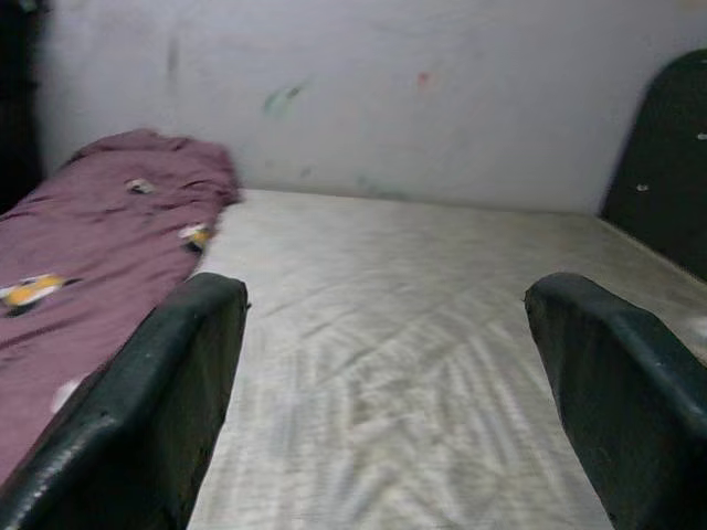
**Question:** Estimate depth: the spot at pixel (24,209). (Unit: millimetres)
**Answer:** around 979 mm

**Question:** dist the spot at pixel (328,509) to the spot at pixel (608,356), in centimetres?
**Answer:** around 48.3 cm

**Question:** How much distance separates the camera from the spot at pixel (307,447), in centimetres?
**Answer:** around 55.0 cm

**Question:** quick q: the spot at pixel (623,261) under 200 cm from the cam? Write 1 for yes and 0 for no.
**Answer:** 1

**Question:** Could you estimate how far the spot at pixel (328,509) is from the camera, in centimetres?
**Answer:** around 48.1 cm

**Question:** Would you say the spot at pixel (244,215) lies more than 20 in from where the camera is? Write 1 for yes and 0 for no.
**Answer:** 1

